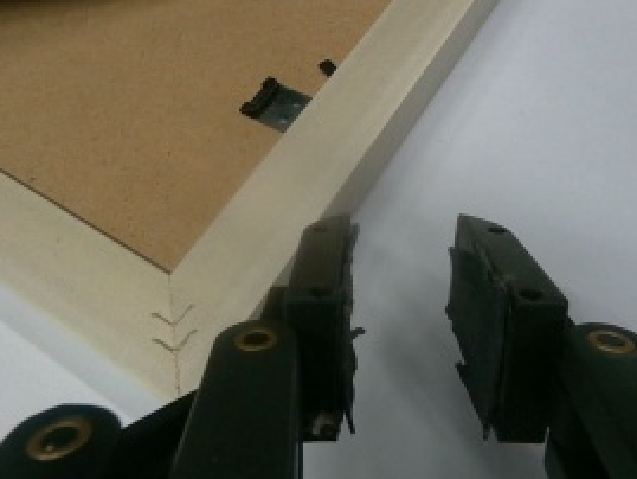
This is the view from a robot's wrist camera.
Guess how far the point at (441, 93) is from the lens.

16.2 centimeters from the camera.

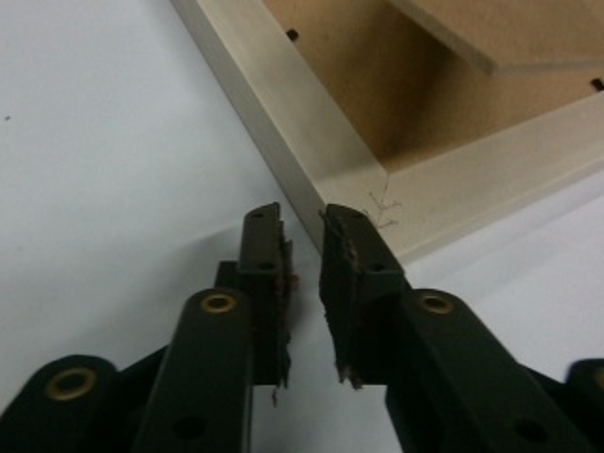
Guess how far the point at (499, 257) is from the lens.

13.3 centimeters from the camera.

